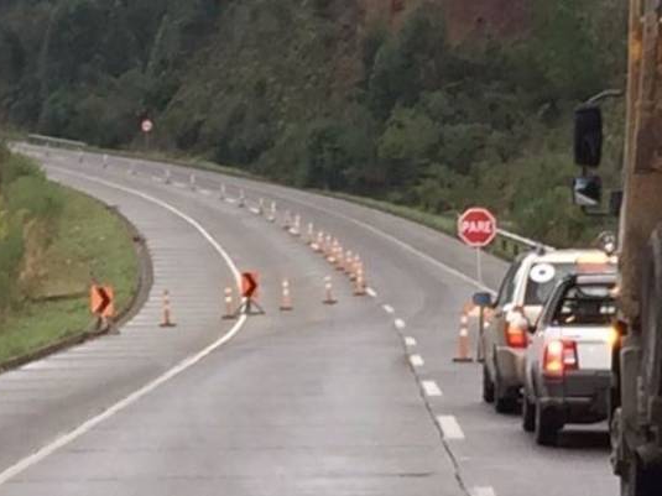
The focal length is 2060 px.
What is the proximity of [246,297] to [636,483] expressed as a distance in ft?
121

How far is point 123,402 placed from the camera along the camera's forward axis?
23.8m

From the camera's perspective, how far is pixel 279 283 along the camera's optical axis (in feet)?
186

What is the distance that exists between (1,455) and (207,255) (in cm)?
4787

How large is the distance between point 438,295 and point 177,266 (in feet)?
38.9

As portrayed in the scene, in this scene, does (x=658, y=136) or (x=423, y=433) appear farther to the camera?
(x=423, y=433)

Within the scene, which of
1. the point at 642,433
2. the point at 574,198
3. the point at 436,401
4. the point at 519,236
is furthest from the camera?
the point at 519,236

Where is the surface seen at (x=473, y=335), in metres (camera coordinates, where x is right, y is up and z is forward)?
(2.63, -1.62, 38.09)

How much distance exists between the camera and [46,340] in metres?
40.1

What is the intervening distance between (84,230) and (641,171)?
6081cm

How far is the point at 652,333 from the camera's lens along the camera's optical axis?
10.5m

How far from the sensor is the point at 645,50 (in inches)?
457

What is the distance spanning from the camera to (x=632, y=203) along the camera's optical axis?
11740 mm

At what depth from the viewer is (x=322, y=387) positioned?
25849mm

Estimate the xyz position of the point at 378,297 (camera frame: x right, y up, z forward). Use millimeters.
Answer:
(1211, -1275, 53081)

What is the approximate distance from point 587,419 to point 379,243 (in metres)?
51.8

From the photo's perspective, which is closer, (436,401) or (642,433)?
(642,433)

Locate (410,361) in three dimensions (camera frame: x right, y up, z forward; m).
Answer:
(1.21, -1.74, 31.53)

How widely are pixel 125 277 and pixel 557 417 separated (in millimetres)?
41429

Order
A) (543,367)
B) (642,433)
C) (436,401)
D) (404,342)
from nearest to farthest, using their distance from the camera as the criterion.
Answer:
(642,433), (543,367), (436,401), (404,342)

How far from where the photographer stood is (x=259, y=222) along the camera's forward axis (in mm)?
77615

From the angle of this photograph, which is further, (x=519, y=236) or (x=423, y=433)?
(x=519, y=236)

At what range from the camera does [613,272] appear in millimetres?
19164
